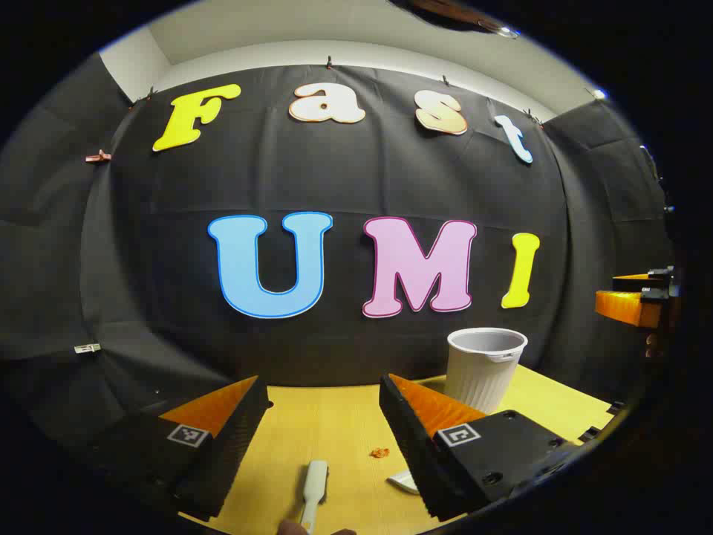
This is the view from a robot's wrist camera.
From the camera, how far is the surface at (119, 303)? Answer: roughly 0.438 metres
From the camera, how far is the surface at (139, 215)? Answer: roughly 0.475 metres
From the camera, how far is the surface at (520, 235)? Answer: roughly 0.626 metres
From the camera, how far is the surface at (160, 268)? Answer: roughly 0.494 metres
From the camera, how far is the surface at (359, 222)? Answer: roughly 0.593 metres
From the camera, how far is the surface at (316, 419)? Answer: roughly 0.492 metres
